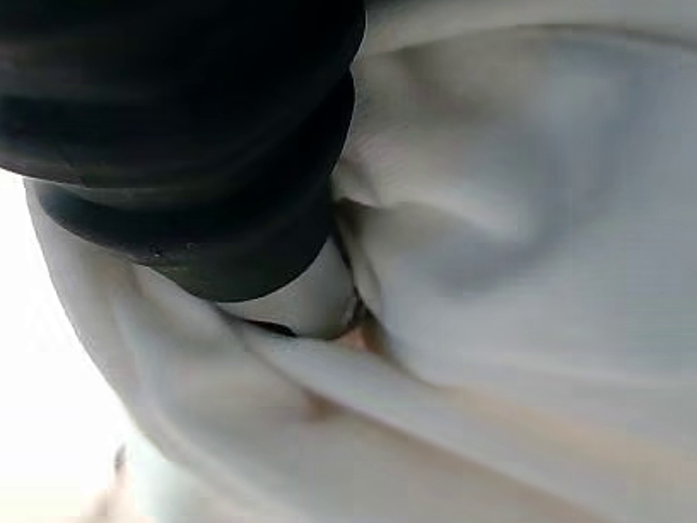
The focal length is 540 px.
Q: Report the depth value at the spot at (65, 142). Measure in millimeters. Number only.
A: 84
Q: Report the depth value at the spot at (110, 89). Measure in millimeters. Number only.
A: 79
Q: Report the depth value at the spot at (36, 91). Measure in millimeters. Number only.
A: 81
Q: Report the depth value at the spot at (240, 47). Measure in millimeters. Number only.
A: 80
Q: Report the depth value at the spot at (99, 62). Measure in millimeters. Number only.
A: 75
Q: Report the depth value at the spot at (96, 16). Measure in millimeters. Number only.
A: 68
